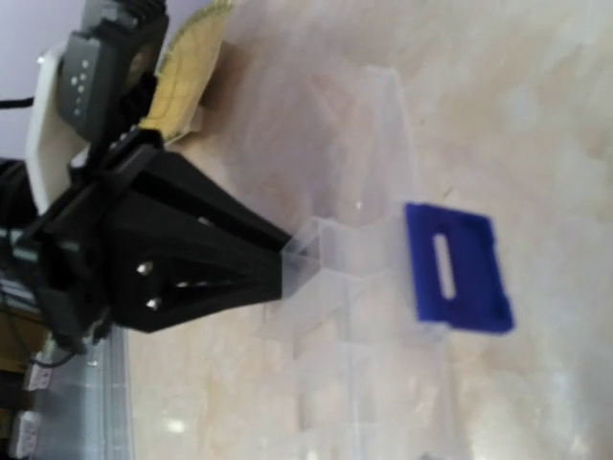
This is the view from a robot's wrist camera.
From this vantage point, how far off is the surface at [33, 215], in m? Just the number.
0.202
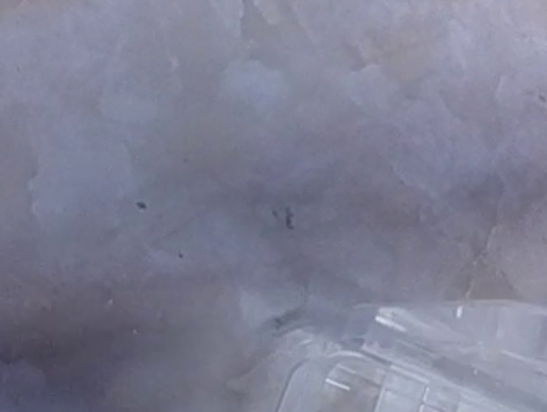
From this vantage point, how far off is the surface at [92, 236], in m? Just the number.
0.139
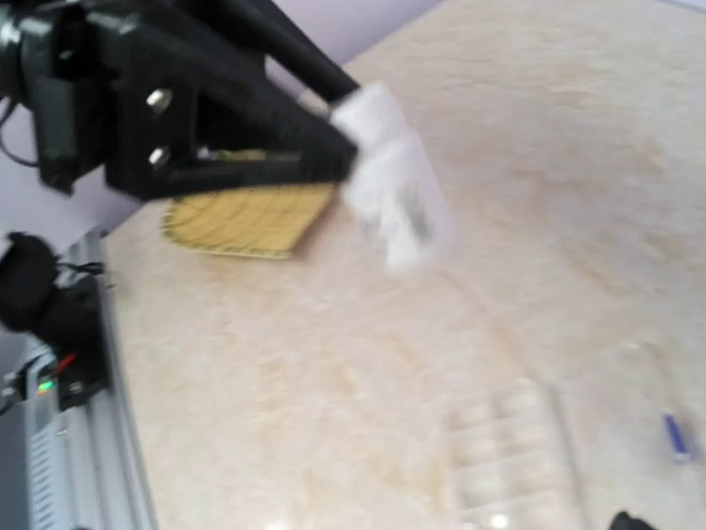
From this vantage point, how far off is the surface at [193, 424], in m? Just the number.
0.453
